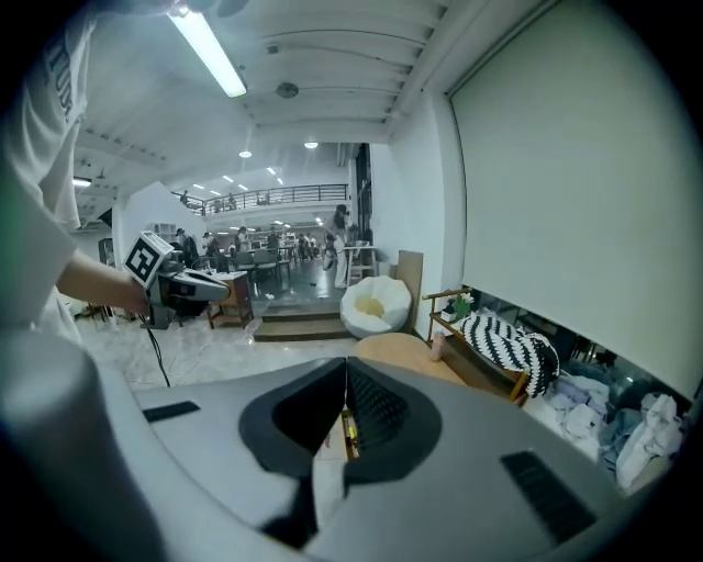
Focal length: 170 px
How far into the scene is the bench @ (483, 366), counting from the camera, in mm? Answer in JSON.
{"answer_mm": 801}
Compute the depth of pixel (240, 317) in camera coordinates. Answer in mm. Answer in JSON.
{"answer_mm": 2163}
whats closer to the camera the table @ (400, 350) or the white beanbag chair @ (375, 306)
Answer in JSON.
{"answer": "table"}
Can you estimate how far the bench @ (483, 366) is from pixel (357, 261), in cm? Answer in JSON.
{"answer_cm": 219.8}
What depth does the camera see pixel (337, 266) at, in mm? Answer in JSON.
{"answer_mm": 2993}
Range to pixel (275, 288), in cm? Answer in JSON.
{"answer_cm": 331.6}
